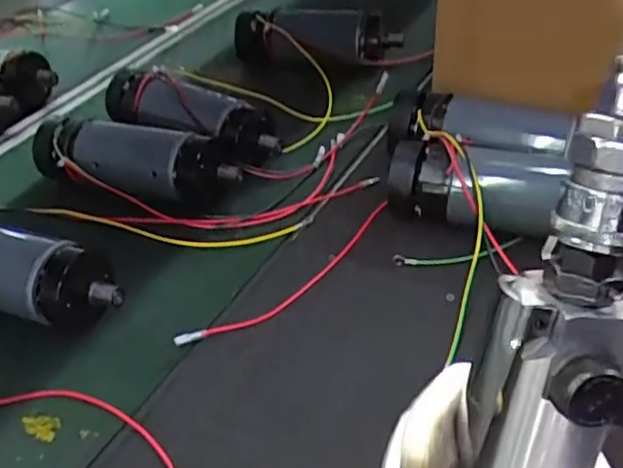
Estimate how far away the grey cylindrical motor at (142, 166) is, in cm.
67.0
